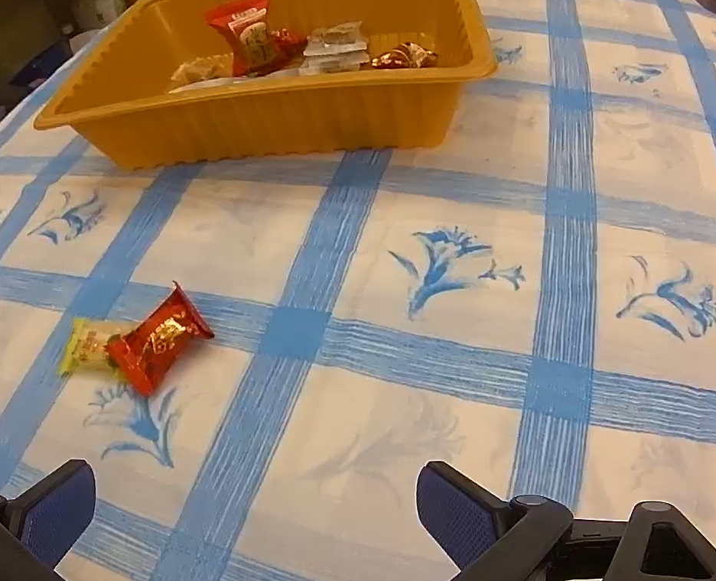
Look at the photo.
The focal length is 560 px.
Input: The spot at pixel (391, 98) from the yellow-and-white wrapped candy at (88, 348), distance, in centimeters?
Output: 20.3
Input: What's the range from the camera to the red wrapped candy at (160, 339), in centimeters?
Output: 24.6
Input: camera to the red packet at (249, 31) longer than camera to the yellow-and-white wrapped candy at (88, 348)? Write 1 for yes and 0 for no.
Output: 1
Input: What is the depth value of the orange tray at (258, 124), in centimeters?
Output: 32.2
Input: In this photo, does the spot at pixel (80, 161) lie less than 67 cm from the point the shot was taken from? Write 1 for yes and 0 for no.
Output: 1
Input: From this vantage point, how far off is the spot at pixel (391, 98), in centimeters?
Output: 29.8
